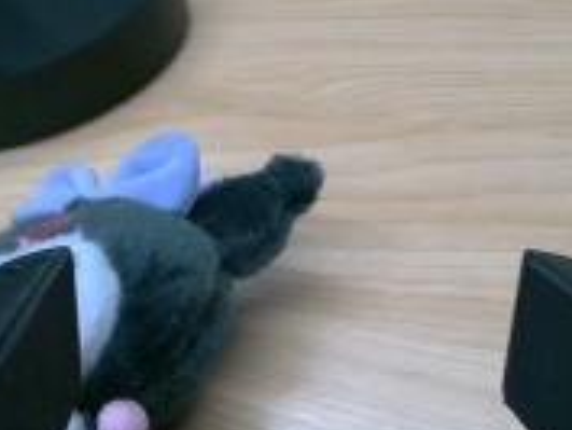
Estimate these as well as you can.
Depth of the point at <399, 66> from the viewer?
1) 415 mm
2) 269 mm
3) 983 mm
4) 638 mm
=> 2
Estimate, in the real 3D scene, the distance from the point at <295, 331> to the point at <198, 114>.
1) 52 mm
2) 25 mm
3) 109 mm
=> 3
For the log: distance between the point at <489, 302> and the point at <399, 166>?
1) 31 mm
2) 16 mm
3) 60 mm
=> 3
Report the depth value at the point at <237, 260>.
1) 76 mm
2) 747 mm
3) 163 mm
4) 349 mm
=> 3
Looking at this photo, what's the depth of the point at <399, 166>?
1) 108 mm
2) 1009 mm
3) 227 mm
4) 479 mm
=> 3
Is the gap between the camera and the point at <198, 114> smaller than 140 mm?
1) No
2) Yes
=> 1
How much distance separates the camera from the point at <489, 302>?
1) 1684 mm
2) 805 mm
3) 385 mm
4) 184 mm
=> 4
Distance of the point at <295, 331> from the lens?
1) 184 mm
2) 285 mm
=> 1
